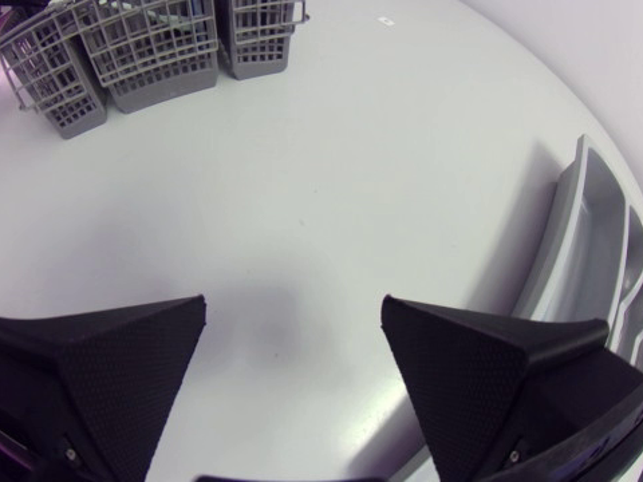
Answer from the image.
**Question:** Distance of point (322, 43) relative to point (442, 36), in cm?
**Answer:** 18.0 cm.

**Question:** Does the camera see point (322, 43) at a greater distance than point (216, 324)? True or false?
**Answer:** True.

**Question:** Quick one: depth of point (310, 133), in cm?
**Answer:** 21.4 cm.

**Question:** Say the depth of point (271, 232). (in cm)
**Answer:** 18.3 cm.

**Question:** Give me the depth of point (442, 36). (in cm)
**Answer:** 30.8 cm.

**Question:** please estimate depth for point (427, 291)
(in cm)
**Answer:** 18.7 cm.

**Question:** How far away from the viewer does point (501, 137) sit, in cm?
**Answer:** 25.4 cm.

